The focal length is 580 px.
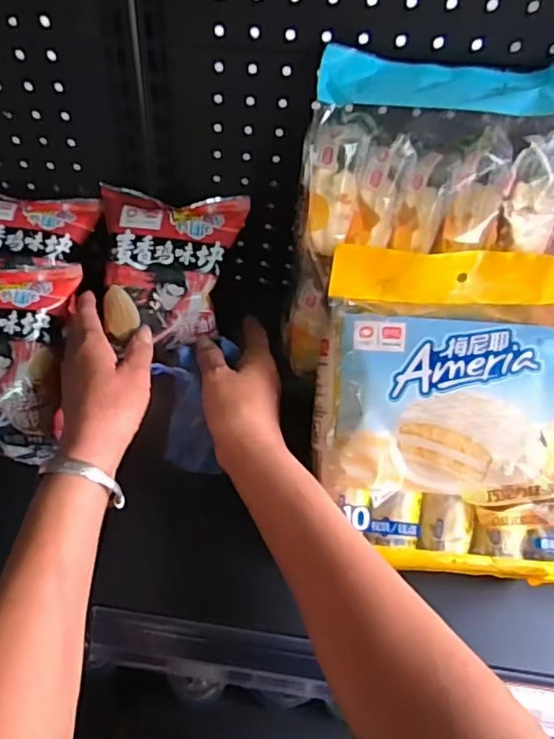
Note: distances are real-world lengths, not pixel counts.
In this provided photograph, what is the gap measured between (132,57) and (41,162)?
0.435 ft

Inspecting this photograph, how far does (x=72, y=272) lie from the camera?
1.596 ft

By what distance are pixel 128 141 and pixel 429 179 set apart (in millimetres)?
253

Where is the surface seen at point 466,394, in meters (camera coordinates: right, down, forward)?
(0.126, 0.018, 0.425)

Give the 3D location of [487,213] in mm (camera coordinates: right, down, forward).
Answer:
(150, -115, 460)

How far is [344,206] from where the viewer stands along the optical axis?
1.456 ft

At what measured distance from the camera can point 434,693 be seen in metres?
0.31

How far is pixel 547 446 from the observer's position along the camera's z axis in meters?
0.43

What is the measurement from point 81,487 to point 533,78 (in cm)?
40.8

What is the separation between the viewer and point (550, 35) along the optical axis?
421 millimetres

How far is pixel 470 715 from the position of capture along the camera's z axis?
0.30 meters

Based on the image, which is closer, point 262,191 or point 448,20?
point 448,20

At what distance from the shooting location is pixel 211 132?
478 millimetres

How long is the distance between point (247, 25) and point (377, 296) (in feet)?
0.70

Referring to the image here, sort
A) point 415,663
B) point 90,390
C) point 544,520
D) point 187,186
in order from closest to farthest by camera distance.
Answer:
point 415,663 < point 90,390 < point 544,520 < point 187,186

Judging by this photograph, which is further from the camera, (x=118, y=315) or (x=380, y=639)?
(x=118, y=315)

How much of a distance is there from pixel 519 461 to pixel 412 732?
199mm

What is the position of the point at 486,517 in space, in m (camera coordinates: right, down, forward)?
(0.143, 0.105, 0.434)

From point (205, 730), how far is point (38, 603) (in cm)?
52.6

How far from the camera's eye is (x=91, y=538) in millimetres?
365

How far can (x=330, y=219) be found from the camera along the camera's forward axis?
44.8 centimetres

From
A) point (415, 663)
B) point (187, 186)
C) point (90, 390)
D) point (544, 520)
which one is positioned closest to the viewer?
point (415, 663)

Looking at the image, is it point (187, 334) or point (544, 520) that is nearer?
point (544, 520)
